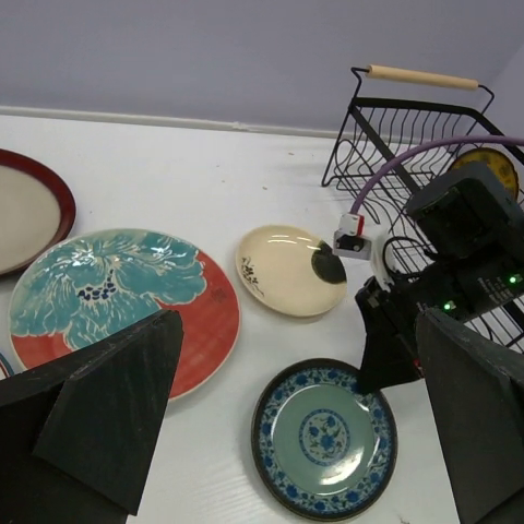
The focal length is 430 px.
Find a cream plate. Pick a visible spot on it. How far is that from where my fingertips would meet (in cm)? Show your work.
Where the fingertips would meet: at (298, 314), depth ~ 14.9 cm
Cream plate: at (292, 270), depth ~ 56.9 cm
Forward = object depth - fingertip depth = 56.9 - 14.9 = 42.0 cm
Right of the fingertips ~ -2.5 cm
Down from the fingertips ~ -1.4 cm
Total distance = sqrt(forward**2 + right**2 + down**2) = sqrt(42.0**2 + (-2.5)**2 + (-1.4)**2) = 42.1 cm
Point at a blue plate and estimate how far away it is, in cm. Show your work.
Position in the image: (323, 437)
Edge pixels: (252, 439), (396, 439)
Size in pixels = 396 - 252 = 144 px
Real size ~ 14.9 cm
Distance from the camera = focal length * real size / size in pixels = 430 * 14.9 / 144 = 44.5 cm
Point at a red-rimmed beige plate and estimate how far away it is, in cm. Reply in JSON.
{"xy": [20, 210], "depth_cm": 46.9}
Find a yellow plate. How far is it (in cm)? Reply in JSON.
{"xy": [500, 158], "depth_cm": 69.8}
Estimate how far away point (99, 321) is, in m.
0.420
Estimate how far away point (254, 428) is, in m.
0.405
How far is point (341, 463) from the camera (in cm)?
42.3
